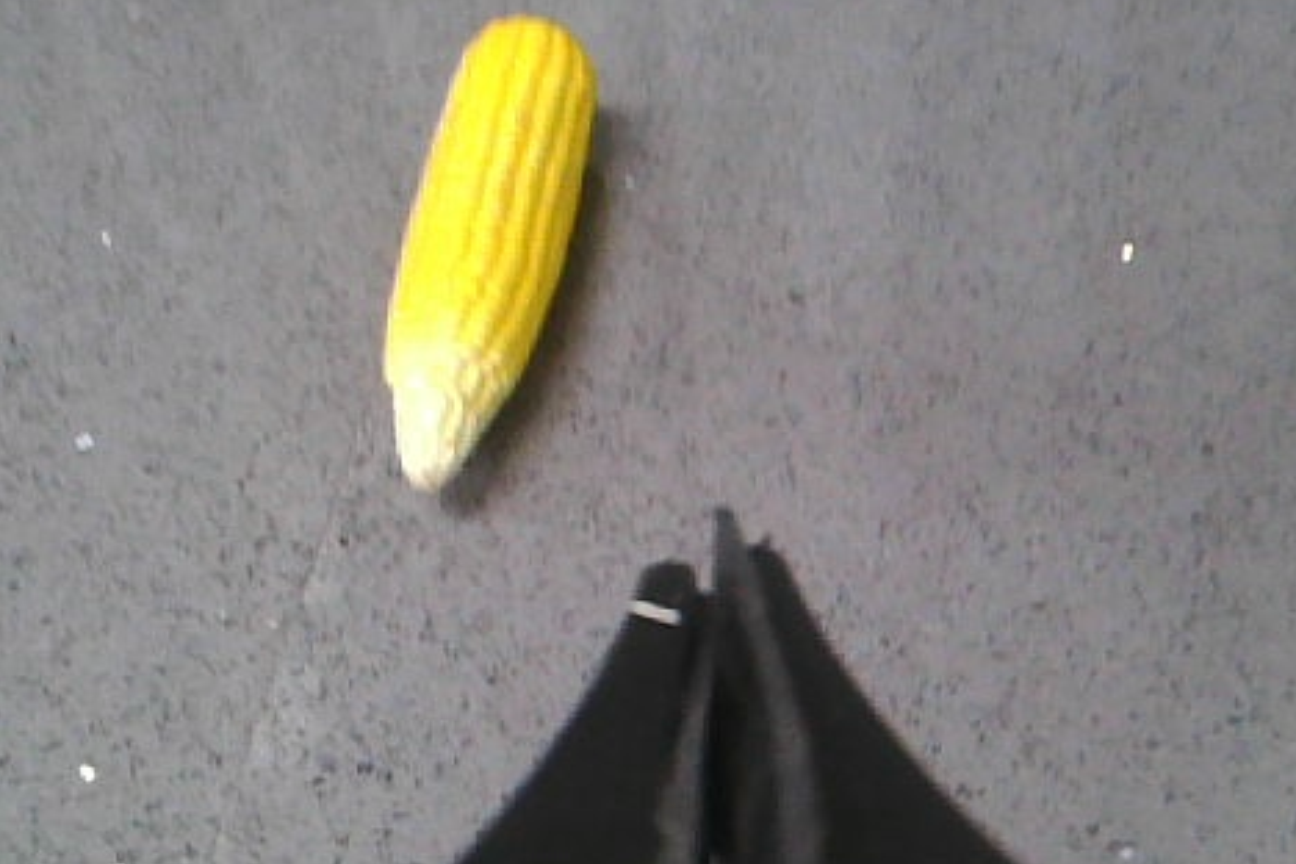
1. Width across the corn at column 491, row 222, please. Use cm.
4.6 centimetres.
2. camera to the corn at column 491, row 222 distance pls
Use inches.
15.3 inches.
